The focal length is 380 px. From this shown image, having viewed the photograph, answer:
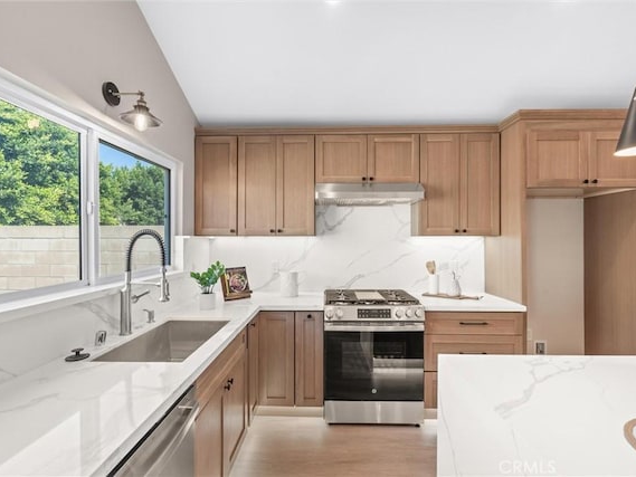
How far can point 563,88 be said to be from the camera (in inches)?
117

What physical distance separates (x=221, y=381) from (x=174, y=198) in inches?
68.4

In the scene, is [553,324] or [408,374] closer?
[408,374]

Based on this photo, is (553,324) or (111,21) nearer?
(111,21)

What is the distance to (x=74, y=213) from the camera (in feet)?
6.42

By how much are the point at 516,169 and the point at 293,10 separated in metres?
2.01

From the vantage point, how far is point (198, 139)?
11.2ft

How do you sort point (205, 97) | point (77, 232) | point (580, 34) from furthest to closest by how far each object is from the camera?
point (205, 97) > point (580, 34) > point (77, 232)

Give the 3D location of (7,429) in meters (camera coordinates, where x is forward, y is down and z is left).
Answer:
(1.02, 0.52, 0.84)

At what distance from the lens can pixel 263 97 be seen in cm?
314

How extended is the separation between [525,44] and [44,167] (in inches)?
121

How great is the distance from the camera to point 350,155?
3329 mm

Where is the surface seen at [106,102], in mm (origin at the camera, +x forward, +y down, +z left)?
(2026, -728, 1128)

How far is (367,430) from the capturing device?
9.33 feet

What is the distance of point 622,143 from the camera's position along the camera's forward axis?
142cm

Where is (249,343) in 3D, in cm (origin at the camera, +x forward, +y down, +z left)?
(275, 76, 49)

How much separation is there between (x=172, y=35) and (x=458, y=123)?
2371 millimetres

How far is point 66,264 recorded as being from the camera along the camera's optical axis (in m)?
1.88

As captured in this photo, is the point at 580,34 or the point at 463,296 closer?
the point at 580,34

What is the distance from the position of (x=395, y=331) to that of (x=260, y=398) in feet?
3.90

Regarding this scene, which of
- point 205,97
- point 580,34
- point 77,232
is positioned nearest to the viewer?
point 77,232

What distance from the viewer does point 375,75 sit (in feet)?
9.66

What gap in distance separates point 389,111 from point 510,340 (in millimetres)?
2076
